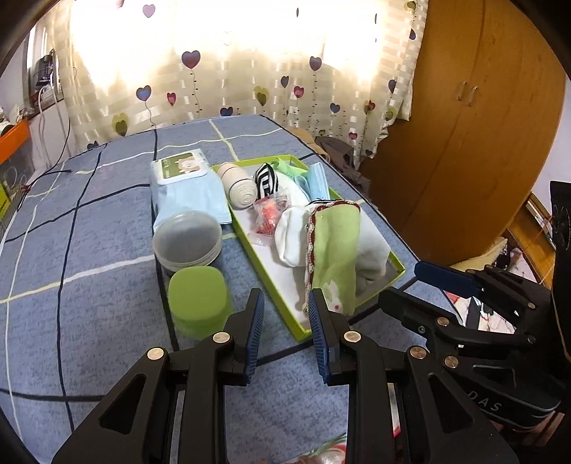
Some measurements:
### Looking at this photo, what's the depth of point (99, 263)?
roughly 211 mm

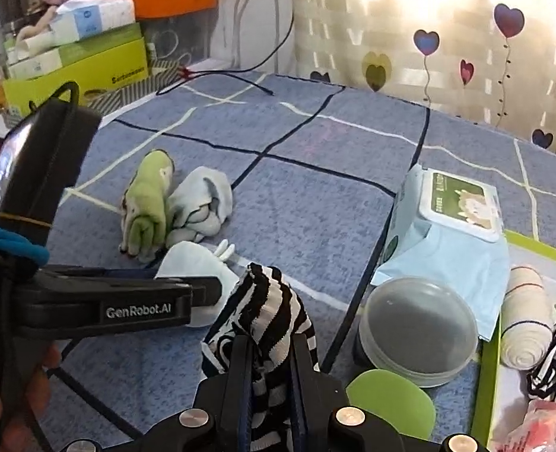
### Looking at this photo, what's the depth of point (343, 102)?
roughly 575 mm

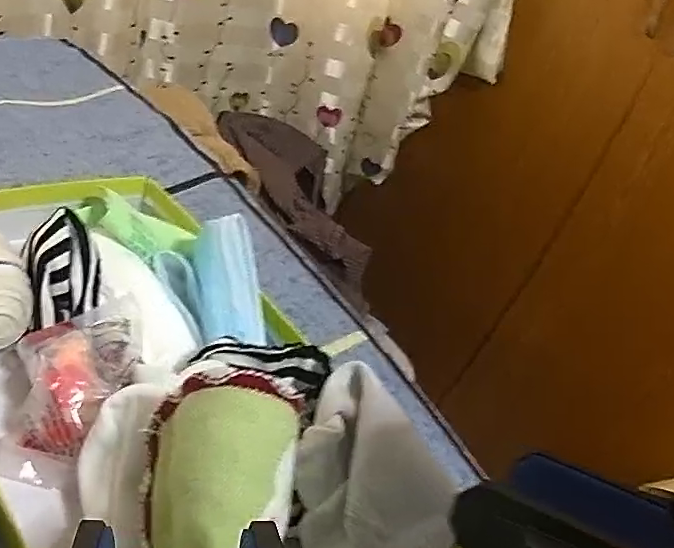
### Looking at this photo, what's the depth of point (279, 144)?
roughly 980 mm

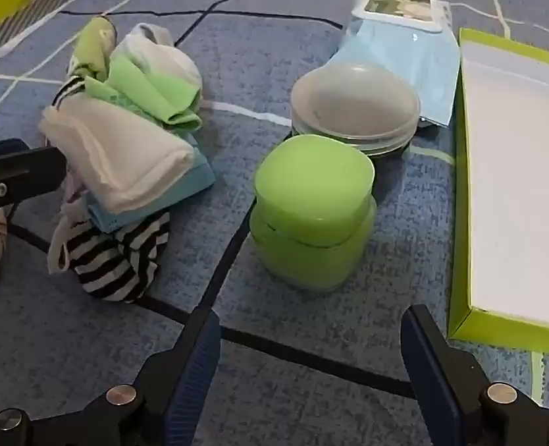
### Looking at this photo, what's the depth of point (386, 260)?
roughly 209 mm

